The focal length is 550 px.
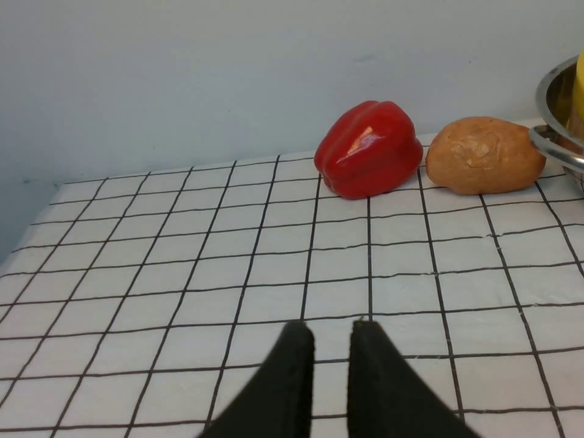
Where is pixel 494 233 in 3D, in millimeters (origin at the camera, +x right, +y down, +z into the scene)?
(145, 11, 385)

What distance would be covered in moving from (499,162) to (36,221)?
15.74 inches

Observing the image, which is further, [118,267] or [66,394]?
[118,267]

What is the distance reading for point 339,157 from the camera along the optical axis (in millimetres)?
432

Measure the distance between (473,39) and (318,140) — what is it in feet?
0.568

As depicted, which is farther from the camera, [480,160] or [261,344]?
[480,160]

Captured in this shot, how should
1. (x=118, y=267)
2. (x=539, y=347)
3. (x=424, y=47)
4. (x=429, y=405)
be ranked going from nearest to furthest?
(x=429, y=405), (x=539, y=347), (x=118, y=267), (x=424, y=47)

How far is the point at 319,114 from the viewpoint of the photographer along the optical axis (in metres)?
0.546

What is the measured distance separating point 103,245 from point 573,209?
0.365 m

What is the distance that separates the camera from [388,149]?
1.406ft

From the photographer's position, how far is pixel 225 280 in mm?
394

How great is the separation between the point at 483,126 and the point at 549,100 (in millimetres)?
52

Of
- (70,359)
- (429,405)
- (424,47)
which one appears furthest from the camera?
(424,47)

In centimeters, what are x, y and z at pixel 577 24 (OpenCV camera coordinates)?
(25.5, -17.4, 48.3)

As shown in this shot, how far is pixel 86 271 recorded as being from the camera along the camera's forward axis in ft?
1.418

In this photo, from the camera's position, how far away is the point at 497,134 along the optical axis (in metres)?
0.404

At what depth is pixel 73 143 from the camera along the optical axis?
1.914 feet

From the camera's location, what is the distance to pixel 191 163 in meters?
0.585

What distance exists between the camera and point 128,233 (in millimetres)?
466

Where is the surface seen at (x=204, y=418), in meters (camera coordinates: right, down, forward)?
(-0.047, 0.109, 0.300)

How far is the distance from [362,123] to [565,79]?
0.540ft

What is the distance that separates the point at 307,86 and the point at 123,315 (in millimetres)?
278

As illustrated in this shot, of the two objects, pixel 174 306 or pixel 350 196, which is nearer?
pixel 174 306
